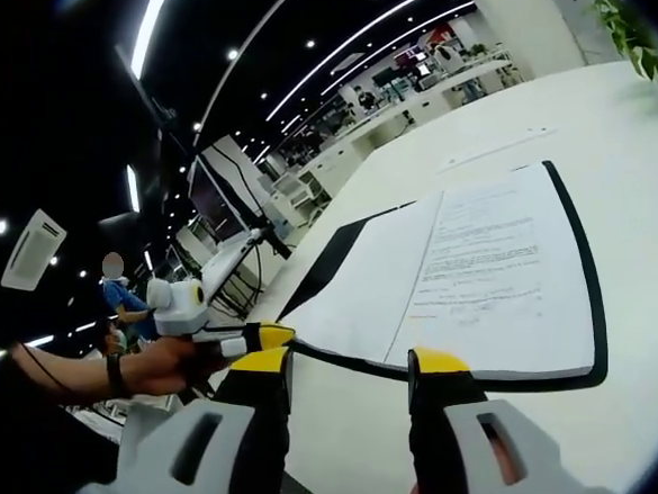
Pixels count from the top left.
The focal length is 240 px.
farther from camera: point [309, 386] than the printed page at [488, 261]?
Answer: yes
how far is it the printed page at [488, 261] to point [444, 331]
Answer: 8.6 cm
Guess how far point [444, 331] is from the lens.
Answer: 18.4 cm
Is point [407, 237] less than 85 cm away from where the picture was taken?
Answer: yes
